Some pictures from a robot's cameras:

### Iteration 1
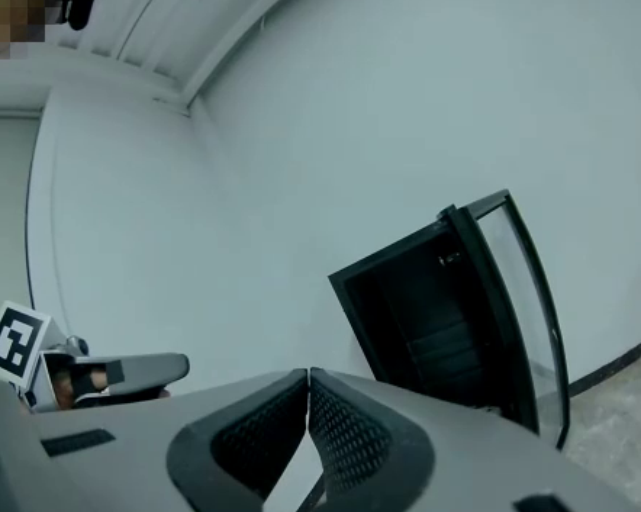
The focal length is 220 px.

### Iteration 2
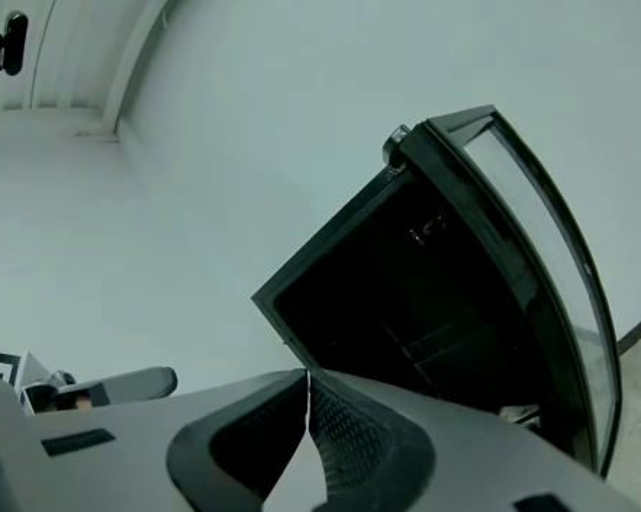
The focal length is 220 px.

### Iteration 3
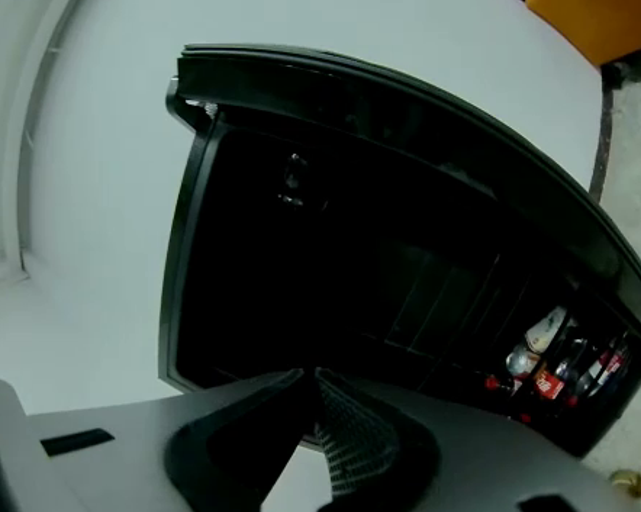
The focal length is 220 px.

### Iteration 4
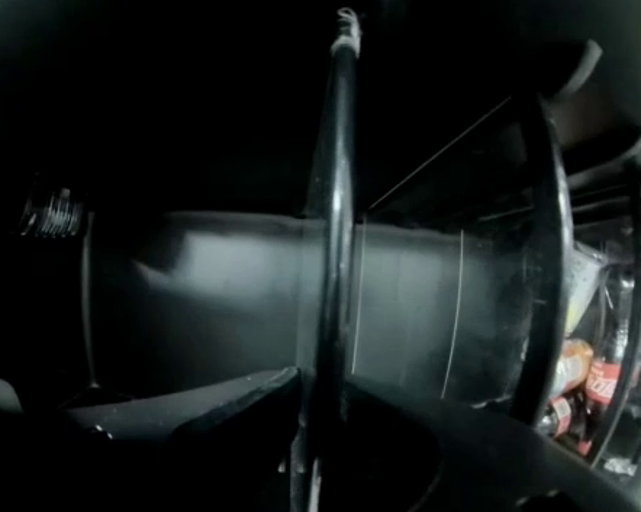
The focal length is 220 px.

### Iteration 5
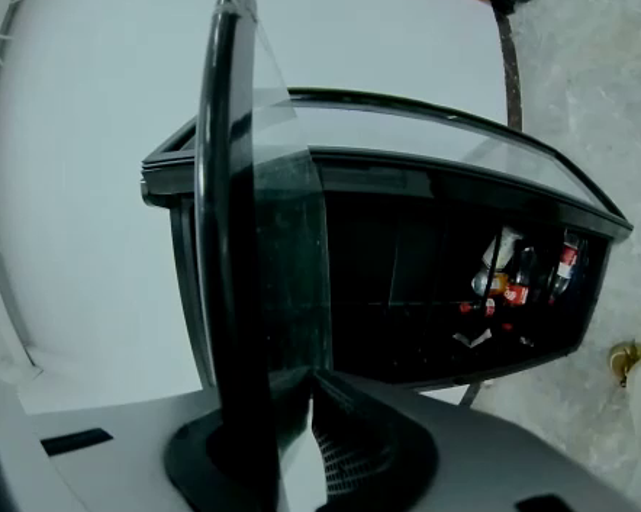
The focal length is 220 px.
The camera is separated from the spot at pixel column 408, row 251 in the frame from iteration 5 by 57.8 centimeters.
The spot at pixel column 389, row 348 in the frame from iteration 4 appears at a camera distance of 26.6 centimeters.
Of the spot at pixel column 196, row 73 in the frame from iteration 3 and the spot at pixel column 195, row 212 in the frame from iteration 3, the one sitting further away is the spot at pixel column 195, row 212 in the frame from iteration 3.
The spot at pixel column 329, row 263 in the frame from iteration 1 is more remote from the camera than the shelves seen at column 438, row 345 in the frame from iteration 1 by 32.6 centimeters.
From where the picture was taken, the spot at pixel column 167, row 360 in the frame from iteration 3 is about 24.4 centimeters away.
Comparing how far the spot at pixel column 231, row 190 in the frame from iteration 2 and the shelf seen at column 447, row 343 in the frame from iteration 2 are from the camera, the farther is the spot at pixel column 231, row 190 in the frame from iteration 2.
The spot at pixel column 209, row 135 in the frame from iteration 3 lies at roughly 18.5 centimeters from the camera.
